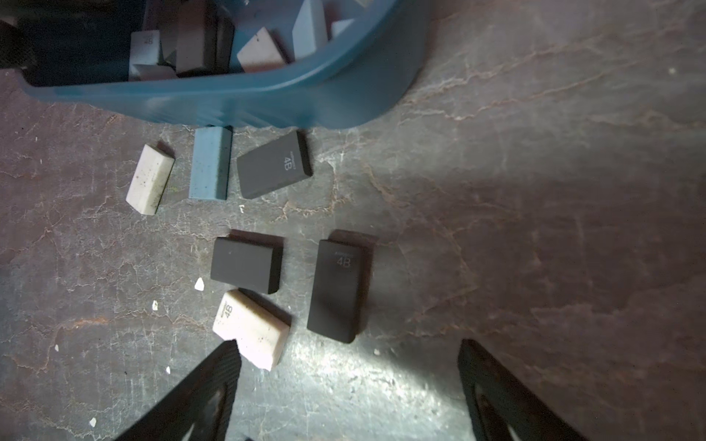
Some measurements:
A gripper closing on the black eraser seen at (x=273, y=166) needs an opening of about 1.0 inches.
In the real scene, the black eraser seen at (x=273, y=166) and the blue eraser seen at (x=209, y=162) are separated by 2.0 inches, point to point.
